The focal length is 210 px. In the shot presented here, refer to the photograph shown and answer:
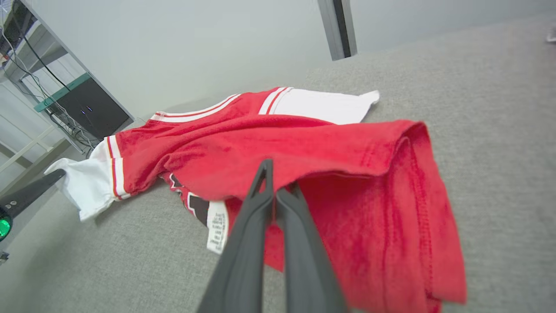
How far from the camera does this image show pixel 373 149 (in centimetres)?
13.5

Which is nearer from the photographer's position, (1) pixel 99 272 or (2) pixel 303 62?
(1) pixel 99 272

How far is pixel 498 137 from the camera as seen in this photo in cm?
13.3

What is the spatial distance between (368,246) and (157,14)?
0.830m

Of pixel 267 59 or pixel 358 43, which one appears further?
pixel 267 59

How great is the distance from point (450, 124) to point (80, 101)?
2.108 m

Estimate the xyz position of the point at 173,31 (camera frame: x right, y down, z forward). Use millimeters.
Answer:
(-331, -389, 673)

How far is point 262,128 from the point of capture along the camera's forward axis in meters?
0.193

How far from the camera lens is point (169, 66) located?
76.9 cm

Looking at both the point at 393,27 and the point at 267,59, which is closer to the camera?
the point at 393,27

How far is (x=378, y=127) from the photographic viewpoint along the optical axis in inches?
5.79

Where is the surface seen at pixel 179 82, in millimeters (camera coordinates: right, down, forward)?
(-374, -271, 809)

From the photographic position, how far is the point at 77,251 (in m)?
0.230

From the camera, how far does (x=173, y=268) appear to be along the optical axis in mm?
164

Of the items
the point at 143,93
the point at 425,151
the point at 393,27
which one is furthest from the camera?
the point at 143,93

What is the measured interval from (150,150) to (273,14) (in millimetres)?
517

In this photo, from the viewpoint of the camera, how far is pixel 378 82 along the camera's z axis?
0.233 m

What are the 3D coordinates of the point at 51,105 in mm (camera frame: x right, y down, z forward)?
(-1568, -329, 1402)

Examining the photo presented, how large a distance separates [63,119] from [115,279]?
1975mm

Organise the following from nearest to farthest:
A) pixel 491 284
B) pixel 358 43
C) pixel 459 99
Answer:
pixel 491 284 < pixel 459 99 < pixel 358 43

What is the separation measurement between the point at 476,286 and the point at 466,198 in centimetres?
4.6

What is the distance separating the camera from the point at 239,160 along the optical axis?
0.575ft

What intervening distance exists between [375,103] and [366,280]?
16.2 cm
